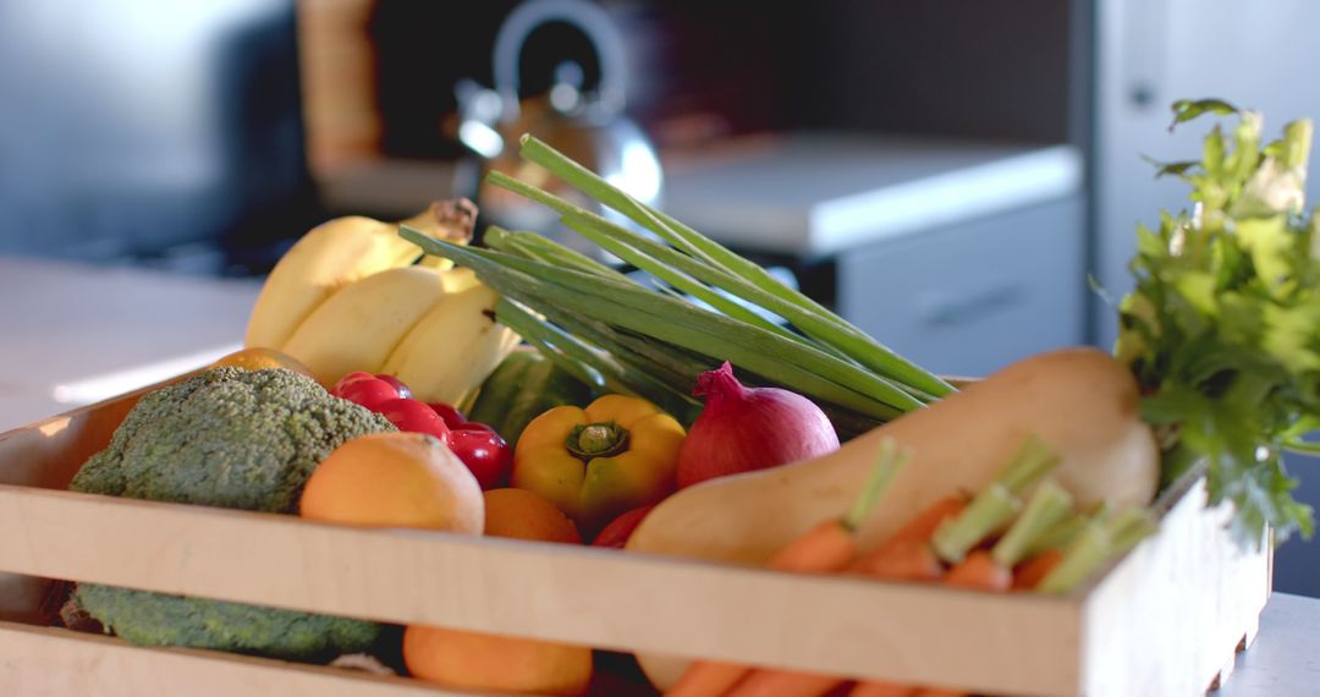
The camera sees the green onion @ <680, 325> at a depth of 120 centimetres.
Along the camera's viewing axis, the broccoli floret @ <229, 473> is 103 centimetres out.
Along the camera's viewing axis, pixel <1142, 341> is 97 centimetres out.
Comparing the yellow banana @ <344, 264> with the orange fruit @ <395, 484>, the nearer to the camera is the orange fruit.
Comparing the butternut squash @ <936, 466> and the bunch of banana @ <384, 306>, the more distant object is the bunch of banana.
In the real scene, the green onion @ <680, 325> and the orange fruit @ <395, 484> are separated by 25 centimetres, point to point.
